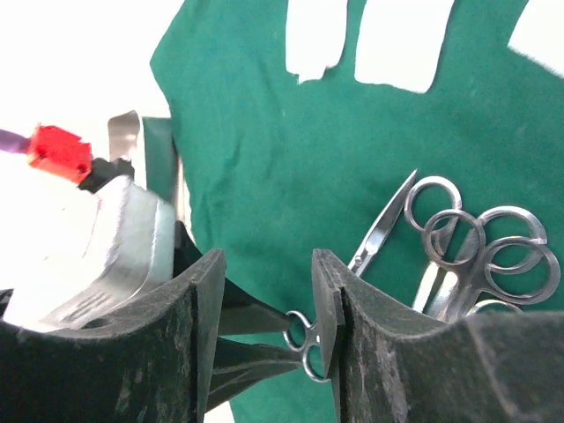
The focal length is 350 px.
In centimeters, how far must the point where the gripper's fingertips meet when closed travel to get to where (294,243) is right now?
10.1

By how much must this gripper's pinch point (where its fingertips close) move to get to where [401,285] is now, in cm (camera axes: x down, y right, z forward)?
(2.0, 7.0, 3.6)

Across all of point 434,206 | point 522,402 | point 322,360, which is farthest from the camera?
point 322,360

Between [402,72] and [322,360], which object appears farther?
[322,360]

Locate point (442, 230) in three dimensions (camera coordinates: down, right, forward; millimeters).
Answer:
(8, 76, 164)

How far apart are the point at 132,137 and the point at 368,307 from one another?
0.474m

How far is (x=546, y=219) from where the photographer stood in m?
0.133

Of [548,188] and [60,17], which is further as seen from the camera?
[60,17]

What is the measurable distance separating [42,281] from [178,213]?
11.39 inches

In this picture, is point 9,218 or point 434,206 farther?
point 9,218

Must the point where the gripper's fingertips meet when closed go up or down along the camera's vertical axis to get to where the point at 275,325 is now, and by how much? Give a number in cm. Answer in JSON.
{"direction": "down", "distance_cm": 5.9}

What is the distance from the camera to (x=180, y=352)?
0.267 ft

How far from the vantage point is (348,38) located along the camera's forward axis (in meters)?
0.197

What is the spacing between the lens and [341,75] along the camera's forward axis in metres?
0.204

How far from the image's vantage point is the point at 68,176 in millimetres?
116

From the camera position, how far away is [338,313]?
0.293ft

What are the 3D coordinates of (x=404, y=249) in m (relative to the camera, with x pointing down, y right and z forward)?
(0.019, 0.063, 0.182)

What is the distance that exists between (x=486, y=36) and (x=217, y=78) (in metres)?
0.224

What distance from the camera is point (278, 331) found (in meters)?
0.246

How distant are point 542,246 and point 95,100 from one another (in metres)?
0.677

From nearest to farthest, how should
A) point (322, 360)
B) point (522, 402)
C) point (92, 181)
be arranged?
point (522, 402)
point (92, 181)
point (322, 360)

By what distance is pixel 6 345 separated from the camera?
3.5 cm

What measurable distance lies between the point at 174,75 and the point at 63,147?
11.04 inches

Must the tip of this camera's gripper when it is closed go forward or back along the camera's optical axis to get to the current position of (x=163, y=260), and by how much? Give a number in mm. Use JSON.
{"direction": "back", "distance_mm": 41}

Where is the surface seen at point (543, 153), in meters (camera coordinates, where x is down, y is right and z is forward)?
(-0.023, 0.100, 0.132)

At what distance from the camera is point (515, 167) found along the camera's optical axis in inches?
5.50

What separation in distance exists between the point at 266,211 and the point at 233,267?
2.99 inches
